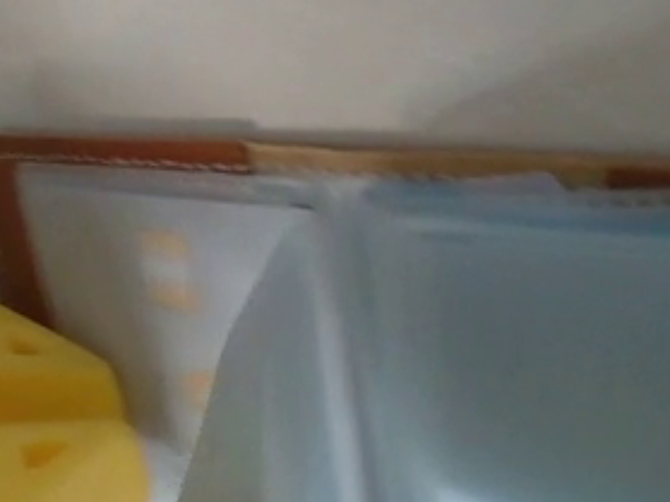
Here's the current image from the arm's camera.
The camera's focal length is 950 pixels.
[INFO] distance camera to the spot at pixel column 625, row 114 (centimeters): 9.0
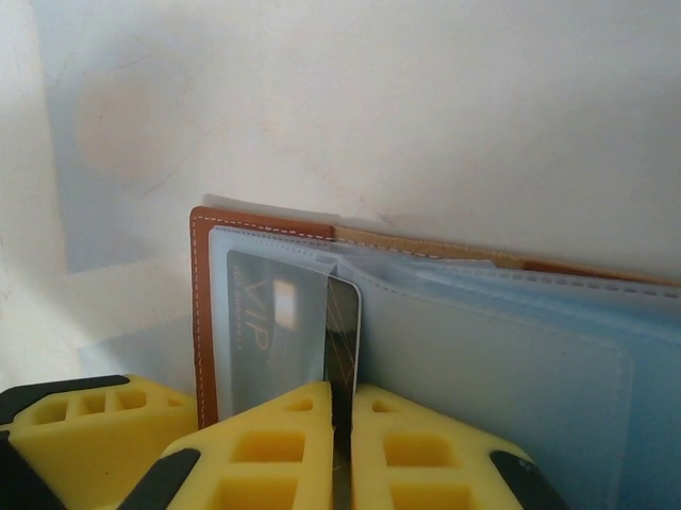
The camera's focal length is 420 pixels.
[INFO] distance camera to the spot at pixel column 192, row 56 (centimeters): 12.8
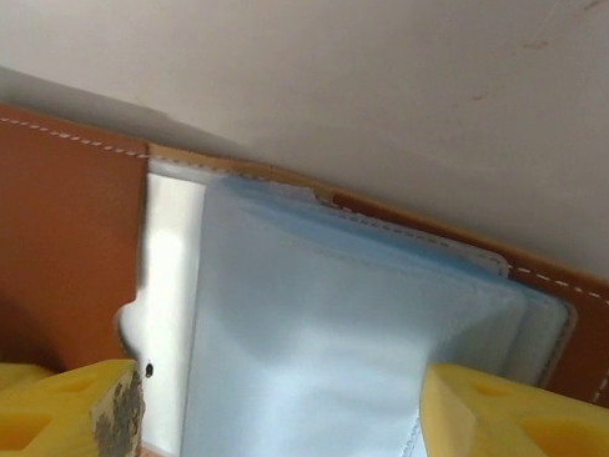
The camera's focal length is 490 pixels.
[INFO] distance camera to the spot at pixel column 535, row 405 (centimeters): 7.6
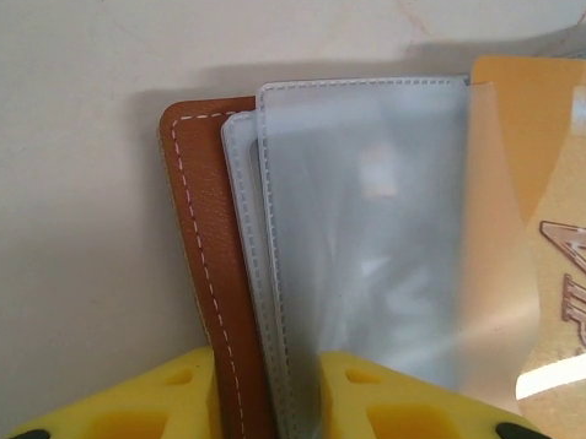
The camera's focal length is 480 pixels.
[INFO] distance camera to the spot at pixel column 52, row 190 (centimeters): 9.0
